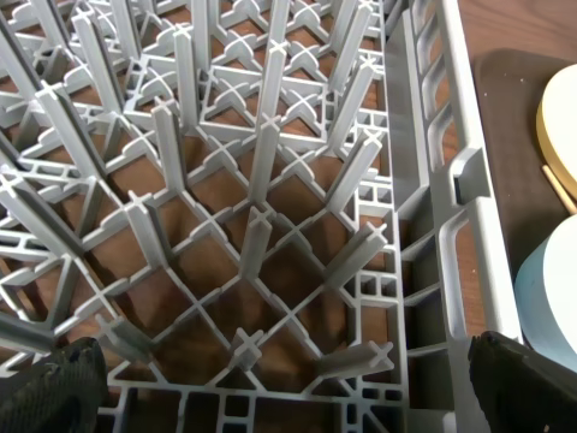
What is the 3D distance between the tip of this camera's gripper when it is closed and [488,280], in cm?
11.8

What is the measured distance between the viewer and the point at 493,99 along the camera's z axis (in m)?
0.361

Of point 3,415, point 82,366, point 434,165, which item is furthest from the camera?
point 434,165

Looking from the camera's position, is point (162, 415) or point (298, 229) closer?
point (162, 415)

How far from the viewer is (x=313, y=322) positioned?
25.0cm

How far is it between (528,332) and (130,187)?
0.282 metres

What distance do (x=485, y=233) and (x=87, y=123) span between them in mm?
264

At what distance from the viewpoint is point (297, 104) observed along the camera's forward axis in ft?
0.980

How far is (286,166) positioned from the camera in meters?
0.276

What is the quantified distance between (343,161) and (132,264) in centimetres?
17.0

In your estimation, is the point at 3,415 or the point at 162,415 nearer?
the point at 3,415

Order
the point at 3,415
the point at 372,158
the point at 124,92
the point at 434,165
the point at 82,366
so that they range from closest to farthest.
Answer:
the point at 3,415 → the point at 82,366 → the point at 372,158 → the point at 434,165 → the point at 124,92

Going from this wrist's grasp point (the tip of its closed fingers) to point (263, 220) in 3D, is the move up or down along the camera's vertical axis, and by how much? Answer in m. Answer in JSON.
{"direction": "up", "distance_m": 0.032}

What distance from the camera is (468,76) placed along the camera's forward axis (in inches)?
8.70

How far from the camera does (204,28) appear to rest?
0.274 metres

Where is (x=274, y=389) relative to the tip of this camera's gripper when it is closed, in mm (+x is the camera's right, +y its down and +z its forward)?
(-6, 68, 134)

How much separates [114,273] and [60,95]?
4.29 inches

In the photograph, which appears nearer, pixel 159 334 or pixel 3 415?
pixel 3 415

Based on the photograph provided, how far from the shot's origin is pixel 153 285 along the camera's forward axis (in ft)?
0.797

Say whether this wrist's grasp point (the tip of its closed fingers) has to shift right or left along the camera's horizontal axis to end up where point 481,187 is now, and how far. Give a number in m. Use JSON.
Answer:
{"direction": "right", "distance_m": 0.100}

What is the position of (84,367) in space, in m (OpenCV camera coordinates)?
(-0.045, 0.033, 0.085)

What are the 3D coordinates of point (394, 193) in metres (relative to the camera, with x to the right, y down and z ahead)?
(0.077, -0.017, 0.283)

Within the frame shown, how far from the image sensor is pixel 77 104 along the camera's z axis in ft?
0.915

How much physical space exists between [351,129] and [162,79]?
0.483 feet

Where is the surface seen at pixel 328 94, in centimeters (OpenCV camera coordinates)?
(3.3, -10.0, 32.0)

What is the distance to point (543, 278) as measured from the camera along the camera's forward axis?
241 millimetres

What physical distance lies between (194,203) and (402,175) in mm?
145
